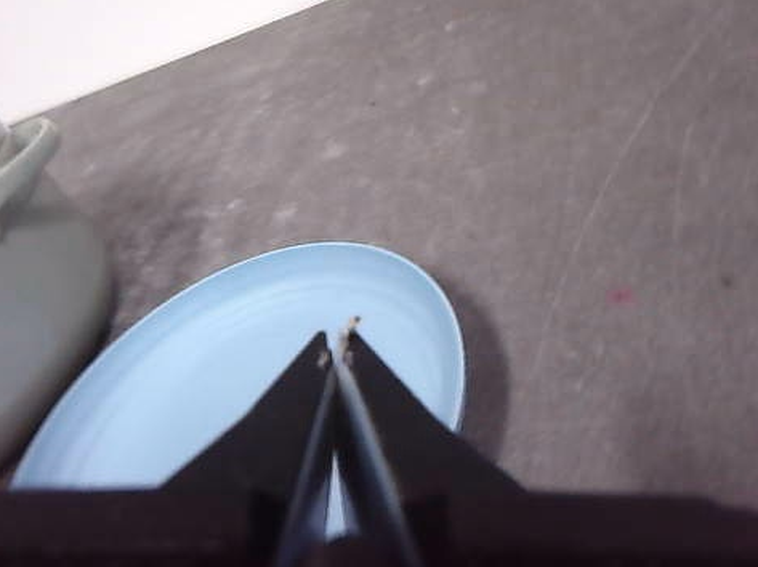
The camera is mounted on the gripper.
> Is the light-blue plate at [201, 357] left or right of the gripper, and by how much? [millimeters]
Close to 67 millimetres to the left.
> How far is the light-blue plate from me, looking through this camera? [millimeters]
Approximately 358 millimetres.
> Homework: in the wrist camera image, how far above or below the gripper axis is the light-blue plate? [millimeters]
It's 125 millimetres down.
